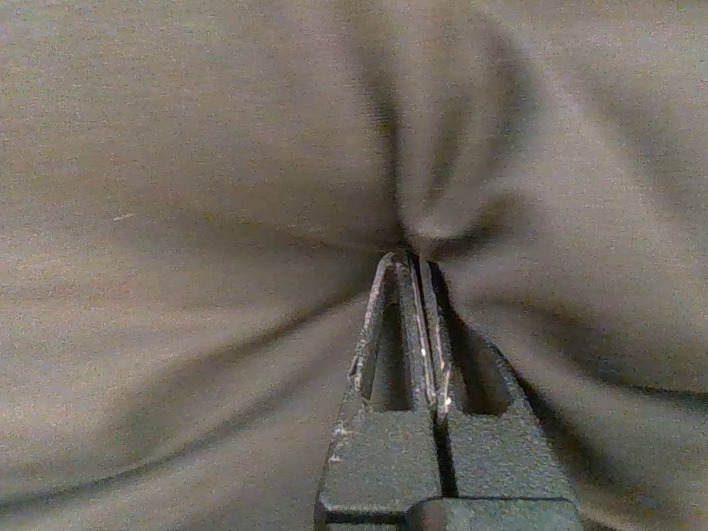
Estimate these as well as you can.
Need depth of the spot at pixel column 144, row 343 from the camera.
5.4 in or so.
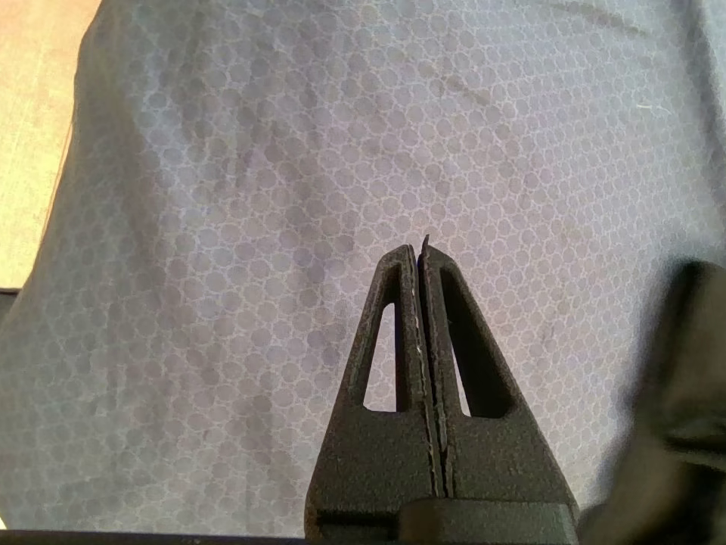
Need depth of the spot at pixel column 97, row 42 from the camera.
7.6 in or so.
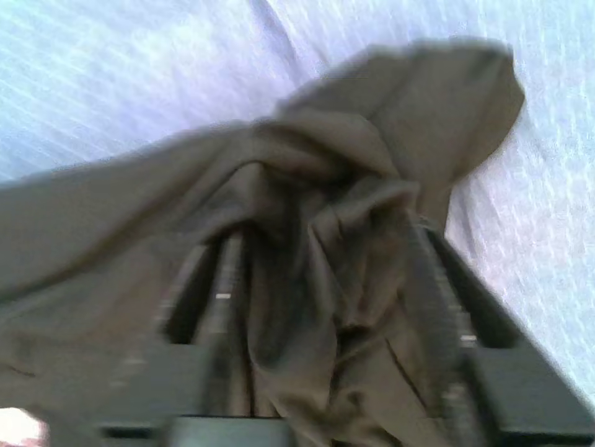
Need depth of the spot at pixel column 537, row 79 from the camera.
6.1 in or so.
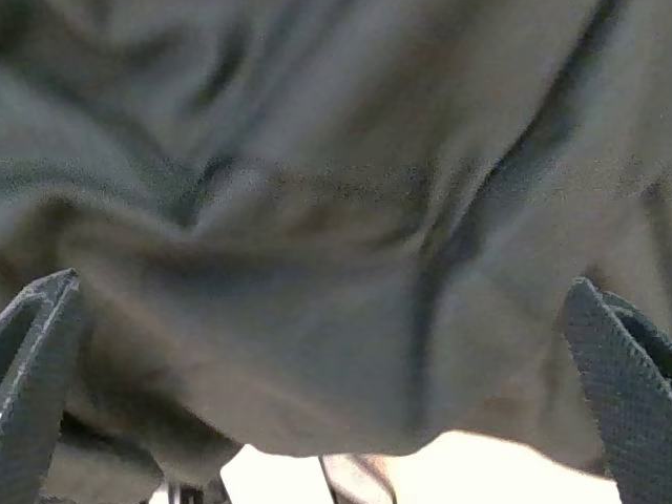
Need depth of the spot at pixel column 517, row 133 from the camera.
5.8 in or so.
